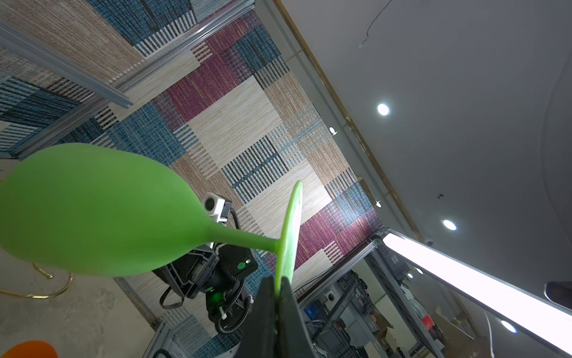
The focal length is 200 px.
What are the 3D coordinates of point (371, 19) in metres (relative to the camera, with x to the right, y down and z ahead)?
(0.790, -1.158, 1.617)

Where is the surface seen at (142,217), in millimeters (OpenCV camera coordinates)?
(-74, 23, 112)

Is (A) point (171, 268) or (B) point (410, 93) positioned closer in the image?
(A) point (171, 268)

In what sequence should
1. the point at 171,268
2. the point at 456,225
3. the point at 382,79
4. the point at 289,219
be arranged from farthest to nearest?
1. the point at 456,225
2. the point at 382,79
3. the point at 171,268
4. the point at 289,219

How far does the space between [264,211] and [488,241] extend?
240.7cm

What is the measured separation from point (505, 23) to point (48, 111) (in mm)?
1981

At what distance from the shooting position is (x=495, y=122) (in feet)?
4.247

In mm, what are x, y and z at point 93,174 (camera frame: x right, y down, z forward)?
(-102, 1, 113)

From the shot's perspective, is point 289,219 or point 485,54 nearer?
point 289,219

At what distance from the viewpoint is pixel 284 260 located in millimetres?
96

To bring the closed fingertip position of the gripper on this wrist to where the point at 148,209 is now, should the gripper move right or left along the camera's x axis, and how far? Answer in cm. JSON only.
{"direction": "left", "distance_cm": 7.1}

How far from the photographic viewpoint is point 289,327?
6.6 cm

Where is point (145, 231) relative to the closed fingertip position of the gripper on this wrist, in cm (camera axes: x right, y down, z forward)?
(-7.1, -2.0, 1.8)

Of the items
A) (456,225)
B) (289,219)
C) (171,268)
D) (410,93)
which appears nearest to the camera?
(289,219)

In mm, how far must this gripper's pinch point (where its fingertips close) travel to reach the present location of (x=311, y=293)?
843

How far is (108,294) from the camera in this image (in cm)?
64.5

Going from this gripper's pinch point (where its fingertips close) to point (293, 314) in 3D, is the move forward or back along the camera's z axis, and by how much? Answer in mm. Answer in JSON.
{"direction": "back", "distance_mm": 23}

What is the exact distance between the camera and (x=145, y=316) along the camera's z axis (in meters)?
0.733

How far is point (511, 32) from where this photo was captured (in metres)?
1.009

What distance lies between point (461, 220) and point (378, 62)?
1.702 m

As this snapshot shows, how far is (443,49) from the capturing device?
1299 millimetres

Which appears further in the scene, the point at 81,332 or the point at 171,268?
the point at 81,332

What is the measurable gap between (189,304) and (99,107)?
751 mm

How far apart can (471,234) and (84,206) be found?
9.573 feet

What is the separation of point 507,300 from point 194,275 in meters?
0.651

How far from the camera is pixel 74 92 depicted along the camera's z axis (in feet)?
2.052

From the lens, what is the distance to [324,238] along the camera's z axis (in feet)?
2.745
